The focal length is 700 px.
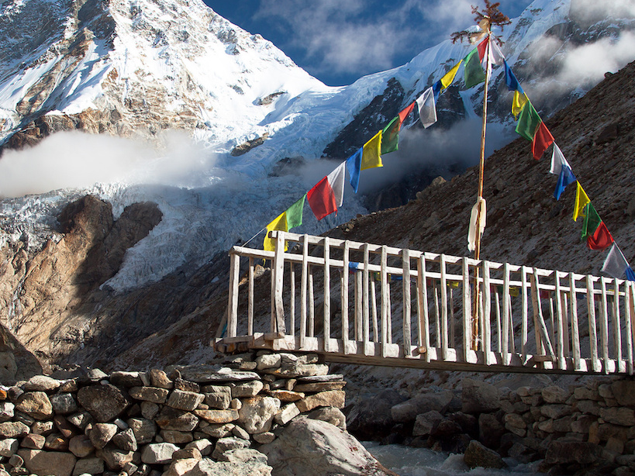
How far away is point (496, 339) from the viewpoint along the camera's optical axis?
845 inches

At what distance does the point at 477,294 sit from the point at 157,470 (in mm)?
5523

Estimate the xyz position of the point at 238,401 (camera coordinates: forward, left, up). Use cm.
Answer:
(782, 90, -181)

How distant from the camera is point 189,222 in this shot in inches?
2743

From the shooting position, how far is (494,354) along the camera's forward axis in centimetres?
1048

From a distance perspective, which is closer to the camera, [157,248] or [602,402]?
[602,402]

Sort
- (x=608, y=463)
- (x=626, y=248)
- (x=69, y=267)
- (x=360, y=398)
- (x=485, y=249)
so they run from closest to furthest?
(x=608, y=463) → (x=360, y=398) → (x=626, y=248) → (x=485, y=249) → (x=69, y=267)

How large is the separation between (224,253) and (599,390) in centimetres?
5221

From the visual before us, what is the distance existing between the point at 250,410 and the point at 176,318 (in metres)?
46.3

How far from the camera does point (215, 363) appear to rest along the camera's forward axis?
329 inches

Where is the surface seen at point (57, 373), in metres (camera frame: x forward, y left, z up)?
(13.90, 5.31, -2.77)

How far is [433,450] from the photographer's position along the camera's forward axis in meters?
15.1

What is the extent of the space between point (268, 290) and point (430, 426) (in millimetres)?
23379

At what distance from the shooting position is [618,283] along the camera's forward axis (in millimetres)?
13109

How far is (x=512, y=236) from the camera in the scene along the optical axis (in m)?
27.9

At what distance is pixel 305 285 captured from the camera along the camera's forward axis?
345 inches

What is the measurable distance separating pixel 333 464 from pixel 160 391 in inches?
77.0

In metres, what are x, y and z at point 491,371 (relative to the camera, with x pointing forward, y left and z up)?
(11.45, -2.65, -2.07)

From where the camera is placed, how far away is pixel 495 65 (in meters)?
13.9

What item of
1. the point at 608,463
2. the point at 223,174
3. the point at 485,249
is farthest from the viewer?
the point at 223,174

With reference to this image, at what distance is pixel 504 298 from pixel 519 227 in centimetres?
1751

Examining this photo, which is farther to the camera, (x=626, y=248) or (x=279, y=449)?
(x=626, y=248)

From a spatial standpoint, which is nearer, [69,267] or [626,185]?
[626,185]
